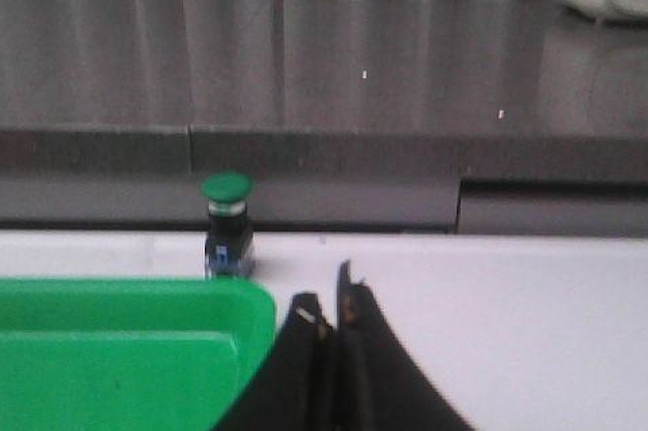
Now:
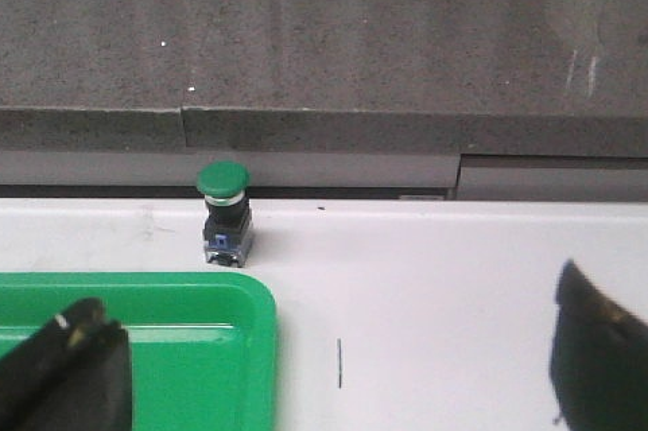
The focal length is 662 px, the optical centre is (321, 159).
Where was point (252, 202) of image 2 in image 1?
[254, 232]
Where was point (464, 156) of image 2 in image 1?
[463, 185]
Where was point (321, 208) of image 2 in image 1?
[323, 240]
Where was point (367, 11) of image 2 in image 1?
[366, 70]
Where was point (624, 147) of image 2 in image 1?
[620, 172]
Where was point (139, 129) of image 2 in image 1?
[146, 152]
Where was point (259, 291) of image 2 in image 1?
[259, 296]
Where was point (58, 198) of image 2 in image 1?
[60, 229]
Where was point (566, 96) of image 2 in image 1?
[559, 124]
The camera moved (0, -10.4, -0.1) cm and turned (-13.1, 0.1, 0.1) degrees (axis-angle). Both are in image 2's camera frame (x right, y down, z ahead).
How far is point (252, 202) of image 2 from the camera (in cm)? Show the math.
Same point in image 1: (254, 232)
Lens distortion: small
Without the rotation = (254, 232) rotated by (13.1, -0.1, -0.1) degrees = (253, 80)
Shift in y = 80 − 202 = -122 px
Pixels from centre = 80 − 159 = -79 px
Depth = (focal length × move down − pixels from centre × move ahead) / shift = (662 × (-10.4) − (-79) × (-0.1)) / (-122) = (-6884.8 − 7.9) / (-122) = -6892.7 / (-122) = 56.5 cm
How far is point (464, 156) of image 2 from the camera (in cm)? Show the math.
Same point in image 1: (463, 185)
Lens distortion: small
Without the rotation = (463, 185) rotated by (13.1, -0.1, -0.1) degrees = (464, 32)
Shift in y = 32 − 156 = -124 px
Pixels from centre = 32 − 159 = -127 px
Depth = (focal length × move down − pixels from centre × move ahead) / shift = (662 × (-10.4) − (-127) × (-0.1)) / (-124) = (-6884.8 − 12.7) / (-124) = -6897.5 / (-124) = 55.6 cm
